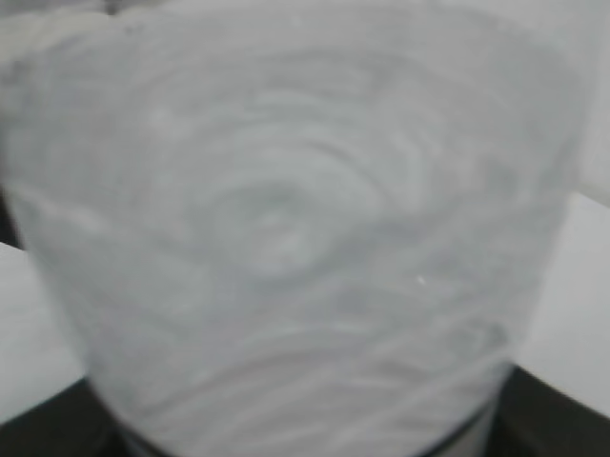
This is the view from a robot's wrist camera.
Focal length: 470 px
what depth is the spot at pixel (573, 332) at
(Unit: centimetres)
31.3cm
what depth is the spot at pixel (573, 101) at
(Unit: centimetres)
41.0cm
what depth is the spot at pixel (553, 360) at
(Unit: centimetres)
29.7cm
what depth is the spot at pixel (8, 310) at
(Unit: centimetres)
34.3cm
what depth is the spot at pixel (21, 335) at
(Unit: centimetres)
32.5cm
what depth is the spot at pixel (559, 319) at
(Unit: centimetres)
32.3cm
